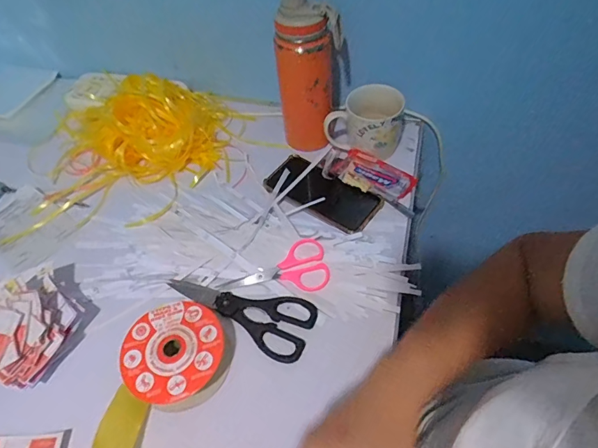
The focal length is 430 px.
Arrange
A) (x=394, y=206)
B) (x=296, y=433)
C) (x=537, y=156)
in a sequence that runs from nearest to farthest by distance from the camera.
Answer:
1. (x=296, y=433)
2. (x=394, y=206)
3. (x=537, y=156)

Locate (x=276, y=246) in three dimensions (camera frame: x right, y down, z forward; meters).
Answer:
(-0.030, 0.030, 0.567)

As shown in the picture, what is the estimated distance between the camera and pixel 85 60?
82.2cm

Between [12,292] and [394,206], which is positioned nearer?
[12,292]

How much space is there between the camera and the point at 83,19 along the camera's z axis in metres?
0.76

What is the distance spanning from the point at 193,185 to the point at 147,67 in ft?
0.92

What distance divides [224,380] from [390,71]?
47.6 centimetres

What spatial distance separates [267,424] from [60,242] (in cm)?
39.0

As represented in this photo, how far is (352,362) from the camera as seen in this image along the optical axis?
1.593ft

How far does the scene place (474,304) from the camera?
389 millimetres

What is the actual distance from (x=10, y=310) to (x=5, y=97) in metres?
0.54

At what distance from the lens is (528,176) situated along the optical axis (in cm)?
74.5

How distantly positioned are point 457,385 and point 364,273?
20.9 cm

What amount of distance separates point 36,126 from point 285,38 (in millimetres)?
535

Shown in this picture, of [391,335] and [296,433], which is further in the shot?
[391,335]

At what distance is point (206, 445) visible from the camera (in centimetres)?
44.4

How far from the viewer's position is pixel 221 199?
0.63 m

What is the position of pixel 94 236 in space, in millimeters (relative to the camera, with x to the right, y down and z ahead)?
(-290, 18, 614)

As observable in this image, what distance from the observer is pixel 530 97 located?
57.2cm

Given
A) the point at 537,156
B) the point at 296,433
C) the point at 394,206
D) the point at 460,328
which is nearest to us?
the point at 460,328

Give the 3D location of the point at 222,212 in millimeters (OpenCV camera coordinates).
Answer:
(-108, -16, 607)

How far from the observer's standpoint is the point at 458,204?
0.87 metres
